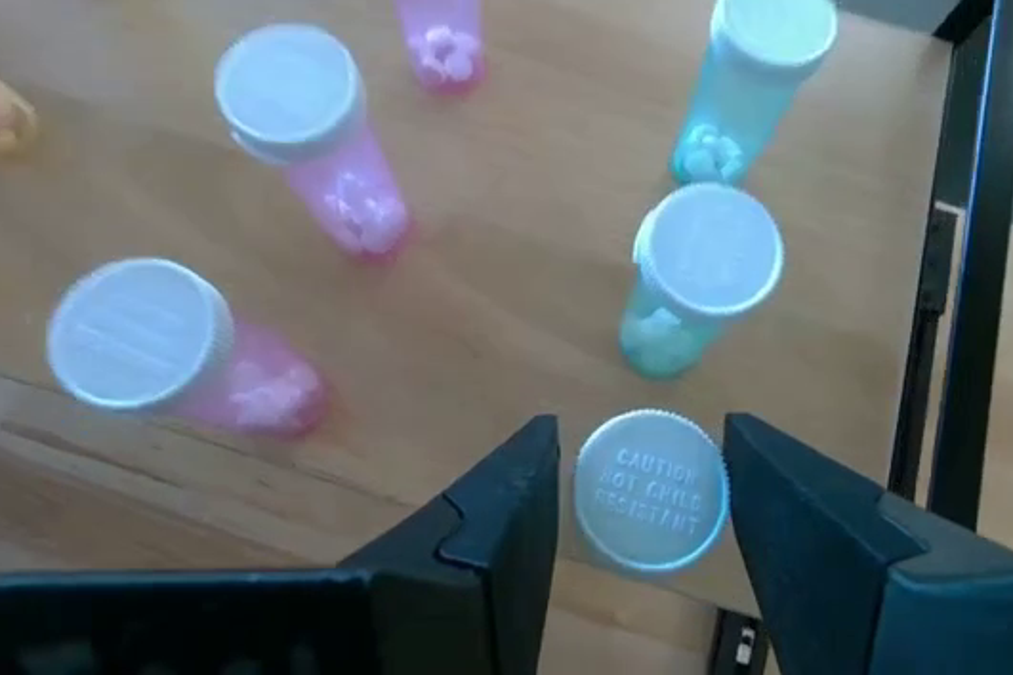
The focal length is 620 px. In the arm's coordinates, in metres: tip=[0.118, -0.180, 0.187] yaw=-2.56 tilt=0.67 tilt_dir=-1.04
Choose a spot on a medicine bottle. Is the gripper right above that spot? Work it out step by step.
Medicine bottle: at (649, 489)
Spot straight below the gripper: (652, 437)
Error right in the image ~ -0.002 m
Error up in the image ~ -0.010 m
Image right, in the arm's axes = (cos(yaw), sin(yaw)) = (cos(-2.56), sin(-2.56)) = (-0.836, -0.549)
Image up, in the arm's axes = (-sin(yaw), cos(yaw)) = (0.549, -0.836)
Move = error right * image right + error up * image up = -0.002 * (-0.836, -0.549) + (-0.010) * (0.549, -0.836) = (-0.004, 0.009) m
Target = tip + move = (0.118, -0.180) + (-0.004, 0.009) = (0.114, -0.171) m
Distance to move = sqrt((-0.004)**2 + 0.009**2) = 0.010 m
Lined up (within 0.02 m)? 0.010 < 0.02, so yes
